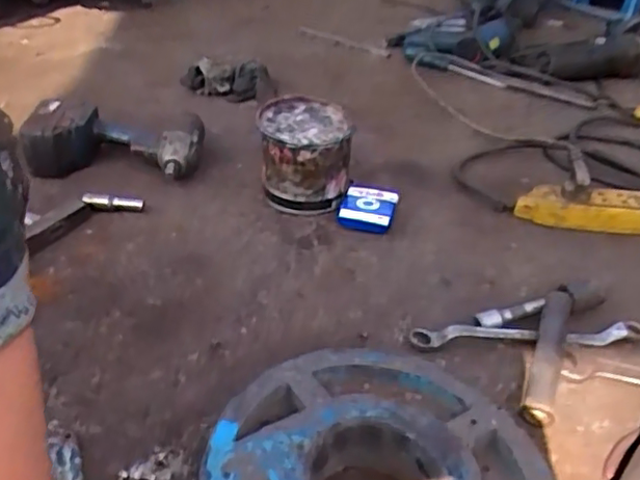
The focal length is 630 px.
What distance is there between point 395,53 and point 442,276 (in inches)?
25.94

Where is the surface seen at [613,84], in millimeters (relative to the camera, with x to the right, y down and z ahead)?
(503, -267, 1112)

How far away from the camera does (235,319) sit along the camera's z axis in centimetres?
65.9

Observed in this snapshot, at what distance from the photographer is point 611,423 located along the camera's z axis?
0.570 m

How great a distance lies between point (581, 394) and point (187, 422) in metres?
0.358

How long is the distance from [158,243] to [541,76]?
74.5 cm

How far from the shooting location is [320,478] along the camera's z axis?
19.73 inches

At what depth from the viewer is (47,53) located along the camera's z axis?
1.314 meters

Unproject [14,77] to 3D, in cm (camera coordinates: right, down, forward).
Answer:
(-61.6, -32.8, 122.0)

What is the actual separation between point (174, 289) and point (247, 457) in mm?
289

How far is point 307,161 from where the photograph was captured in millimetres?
768

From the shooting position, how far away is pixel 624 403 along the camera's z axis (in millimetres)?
583

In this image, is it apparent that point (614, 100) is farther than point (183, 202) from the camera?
Yes

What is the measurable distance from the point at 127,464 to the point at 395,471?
21.9 cm

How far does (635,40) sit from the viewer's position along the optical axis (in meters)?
1.113

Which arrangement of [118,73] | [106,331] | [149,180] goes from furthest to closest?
[118,73], [149,180], [106,331]

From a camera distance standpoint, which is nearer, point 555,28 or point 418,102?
point 418,102

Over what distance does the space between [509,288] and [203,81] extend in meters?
0.677

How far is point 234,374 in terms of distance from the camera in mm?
594

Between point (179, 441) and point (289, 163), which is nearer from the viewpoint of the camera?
point (179, 441)

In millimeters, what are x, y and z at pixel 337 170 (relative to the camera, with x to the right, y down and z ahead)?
(21, -86, 780)

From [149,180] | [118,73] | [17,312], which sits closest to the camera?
[17,312]

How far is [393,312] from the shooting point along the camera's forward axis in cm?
68.3
